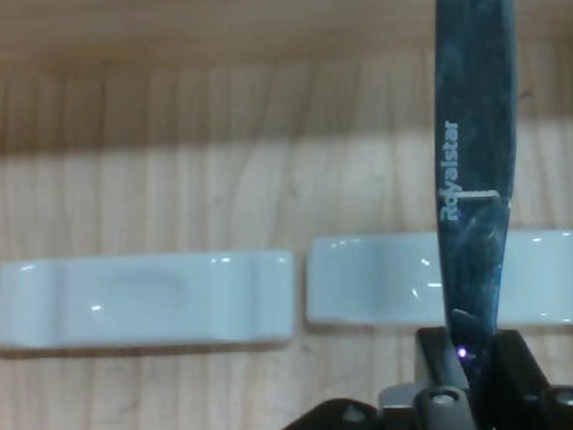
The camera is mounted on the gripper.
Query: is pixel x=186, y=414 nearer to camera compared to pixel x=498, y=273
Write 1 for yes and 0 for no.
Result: 0
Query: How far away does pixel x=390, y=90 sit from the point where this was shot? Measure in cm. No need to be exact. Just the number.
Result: 32
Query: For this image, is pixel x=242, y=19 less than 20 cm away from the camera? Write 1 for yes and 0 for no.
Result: 0
